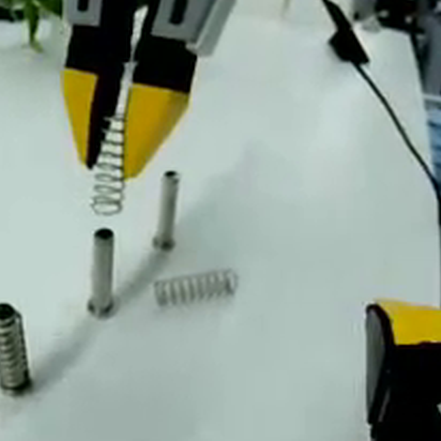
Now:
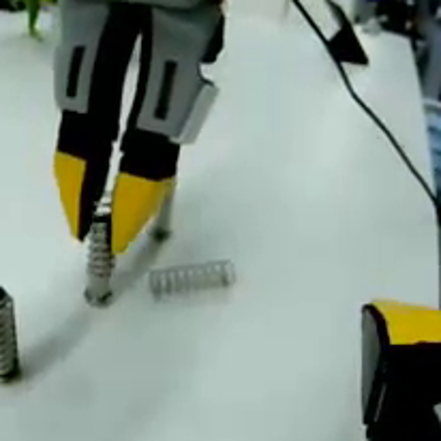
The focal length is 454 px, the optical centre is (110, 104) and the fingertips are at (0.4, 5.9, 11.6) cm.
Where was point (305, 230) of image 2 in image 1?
[307, 233]
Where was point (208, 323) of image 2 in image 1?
[212, 331]
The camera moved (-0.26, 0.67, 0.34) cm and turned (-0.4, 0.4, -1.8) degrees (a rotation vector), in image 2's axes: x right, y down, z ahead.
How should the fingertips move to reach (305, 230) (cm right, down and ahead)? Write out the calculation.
Same point in image 1: (307, 233)
Lens distortion: too large to triangulate
Depth: about 33.1 cm
Right of the camera: about 15.6 cm
Down from the camera: about 10.1 cm
Offset = (right, down, depth) - fingertips = (15.6, 10.1, 33.1) - (0.4, 5.9, 11.6) = (15.2, 4.2, 21.5) cm
Between the fingers? no
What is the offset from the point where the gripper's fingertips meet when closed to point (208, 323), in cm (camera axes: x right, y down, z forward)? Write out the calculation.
Same point in image 1: (212, 331)
Lens distortion: too large to triangulate
Depth: about 23.9 cm
Right of the camera: about 5.7 cm
Down from the camera: about 12.8 cm
Offset = (right, down, depth) - fingertips = (5.7, 12.8, 23.9) - (0.4, 5.9, 11.6) = (5.3, 6.9, 12.3) cm
Between the fingers? no
